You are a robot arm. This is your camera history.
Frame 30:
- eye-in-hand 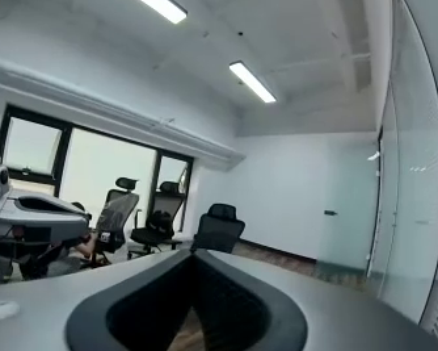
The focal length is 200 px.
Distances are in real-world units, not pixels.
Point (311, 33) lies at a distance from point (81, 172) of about 3.79m.
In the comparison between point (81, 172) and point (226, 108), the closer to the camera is point (81, 172).
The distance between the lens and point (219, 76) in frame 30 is 3.45m.
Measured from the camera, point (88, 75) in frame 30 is 2.05m away.
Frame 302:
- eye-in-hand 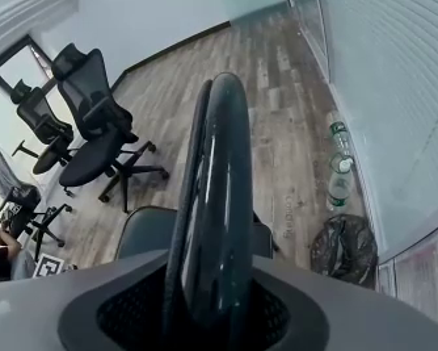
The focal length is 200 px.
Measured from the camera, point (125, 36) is 2.64m away.
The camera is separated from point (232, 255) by 0.07m.
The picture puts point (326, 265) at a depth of 0.62m.
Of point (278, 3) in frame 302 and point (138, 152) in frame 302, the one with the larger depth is point (278, 3) in frame 302.
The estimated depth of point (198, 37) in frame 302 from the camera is 2.70m.
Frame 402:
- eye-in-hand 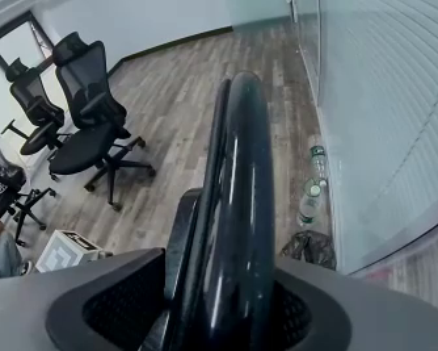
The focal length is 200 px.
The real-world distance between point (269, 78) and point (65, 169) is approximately 1.81m.
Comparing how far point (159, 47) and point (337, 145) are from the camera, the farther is point (159, 47).
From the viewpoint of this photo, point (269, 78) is 1.71m away.
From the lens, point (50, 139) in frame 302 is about 1.57m away.
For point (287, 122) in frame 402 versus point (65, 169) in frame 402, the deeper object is point (287, 122) in frame 402.
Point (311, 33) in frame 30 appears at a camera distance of 2.25m.
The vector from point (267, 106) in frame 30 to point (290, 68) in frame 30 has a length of 1.42m.
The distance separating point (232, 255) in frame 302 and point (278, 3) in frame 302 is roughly 3.30m.
